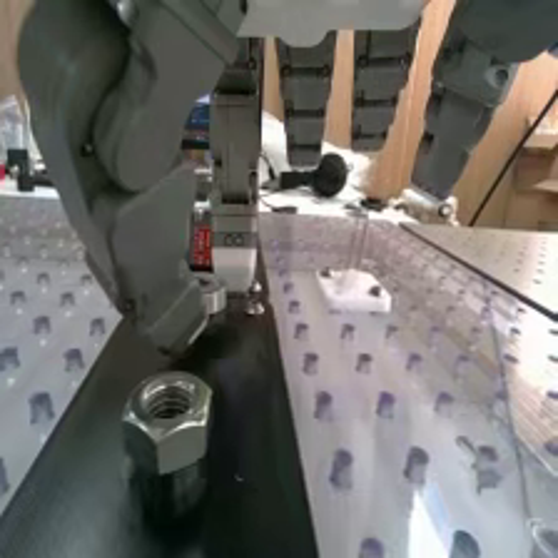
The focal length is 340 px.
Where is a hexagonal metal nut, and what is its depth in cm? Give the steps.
Location: (165, 422)
Edges: (123, 423), (208, 423)
Size in pixels = 208 - 123 = 85 px
True size ~ 1.8 cm
Distance = focal length * true size / size in pixels = 340 * 1.8 / 85 = 7.2 cm
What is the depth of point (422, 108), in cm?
251.3
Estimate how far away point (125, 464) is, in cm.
8.5
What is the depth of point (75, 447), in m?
0.088
